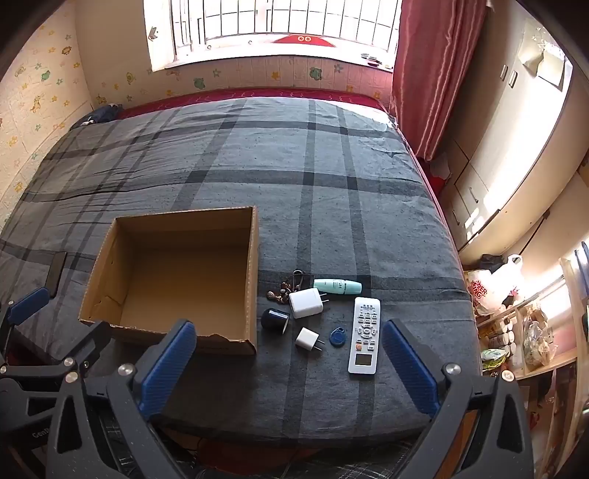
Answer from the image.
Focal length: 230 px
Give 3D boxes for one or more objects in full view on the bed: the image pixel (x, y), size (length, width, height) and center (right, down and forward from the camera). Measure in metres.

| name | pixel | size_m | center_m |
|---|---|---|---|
| white power adapter | [303, 303] | [0.057, 0.043, 0.019] | [0.022, 0.109, 0.376] |
| light blue tube | [335, 286] | [0.085, 0.022, 0.017] | [0.077, 0.086, 0.395] |

